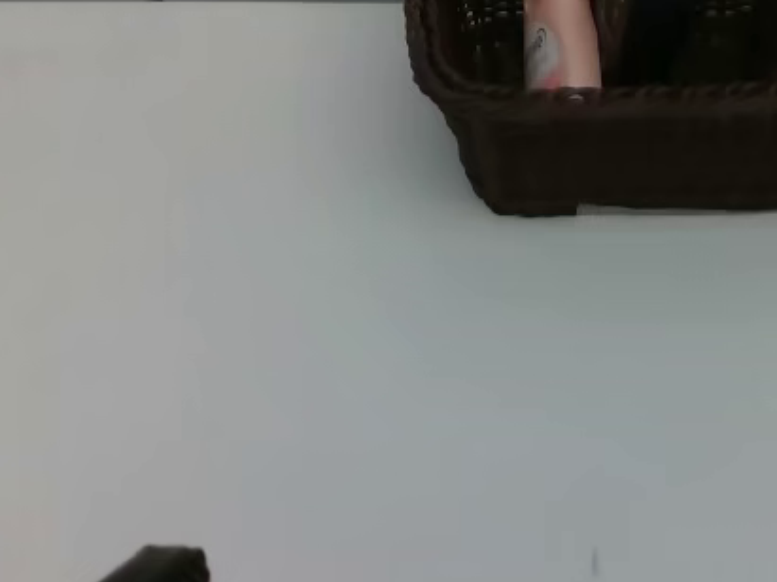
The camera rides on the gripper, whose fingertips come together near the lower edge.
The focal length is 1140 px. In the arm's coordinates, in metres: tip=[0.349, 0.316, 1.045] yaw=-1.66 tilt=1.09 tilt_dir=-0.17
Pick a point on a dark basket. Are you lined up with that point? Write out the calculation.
Dark basket: pixel (732, 148)
Spot straight below the gripper: below the image
Offset right in the image: about 0.124 m
Offset up in the image: about 0.346 m
Image right, in the arm's axes = (cos(yaw), sin(yaw)) = (cos(-1.66), sin(-1.66)) = (-0.089, -0.996)
Image up, in the arm's axes = (-sin(yaw), cos(yaw)) = (0.996, -0.089)
Move = offset right * image right + offset up * image up = 0.124 * (-0.089, -0.996) + 0.346 * (0.996, -0.089) = (0.334, -0.154) m
Target = tip + move = (0.349, 0.316) + (0.334, -0.154) = (0.683, 0.162) m
Length of the move = sqrt(0.334^2 + (-0.154)^2) = 0.368 m
Lined up (within 0.02 m)? 0.368 >= 0.02, so no
